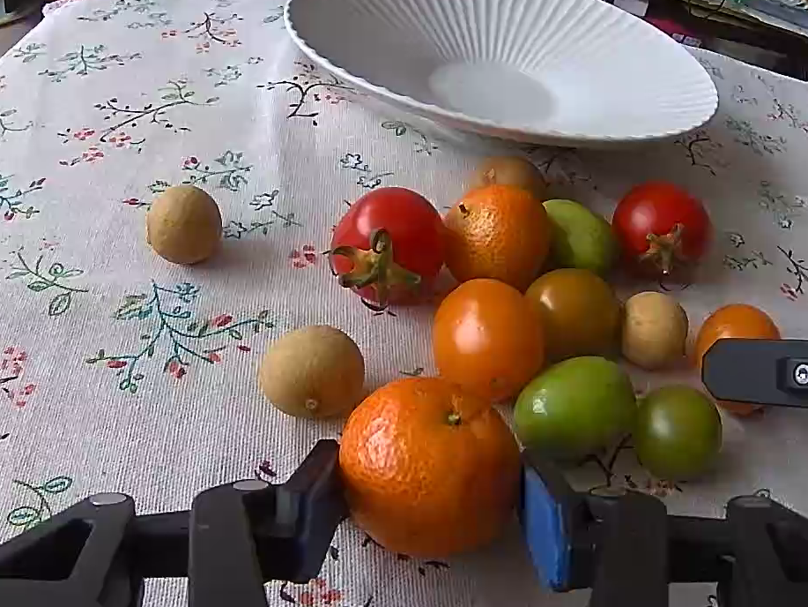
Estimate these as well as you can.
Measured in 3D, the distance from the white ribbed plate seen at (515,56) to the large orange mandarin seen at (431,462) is 27 cm.
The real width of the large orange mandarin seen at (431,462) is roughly 4 cm.
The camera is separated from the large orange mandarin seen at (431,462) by 13 cm.
